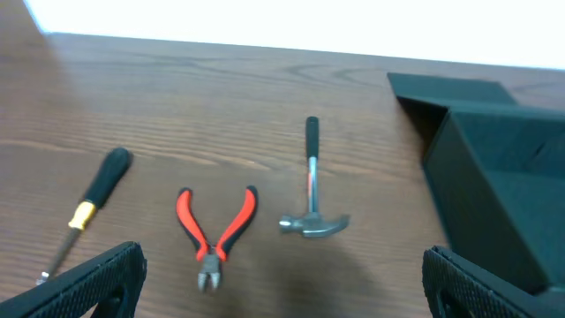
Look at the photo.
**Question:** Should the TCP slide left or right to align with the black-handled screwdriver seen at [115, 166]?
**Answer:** left

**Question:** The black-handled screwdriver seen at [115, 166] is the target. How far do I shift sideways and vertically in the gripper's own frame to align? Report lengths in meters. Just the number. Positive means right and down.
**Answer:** (-0.179, 0.068)

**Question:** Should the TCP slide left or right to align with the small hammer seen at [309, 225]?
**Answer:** right

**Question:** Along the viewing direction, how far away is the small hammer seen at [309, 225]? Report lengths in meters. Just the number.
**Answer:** 0.264

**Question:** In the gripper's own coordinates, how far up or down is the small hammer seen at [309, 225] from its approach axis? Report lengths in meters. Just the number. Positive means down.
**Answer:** 0.099

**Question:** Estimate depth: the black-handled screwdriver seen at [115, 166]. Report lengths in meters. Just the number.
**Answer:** 0.302

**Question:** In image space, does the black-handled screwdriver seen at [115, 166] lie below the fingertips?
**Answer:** no

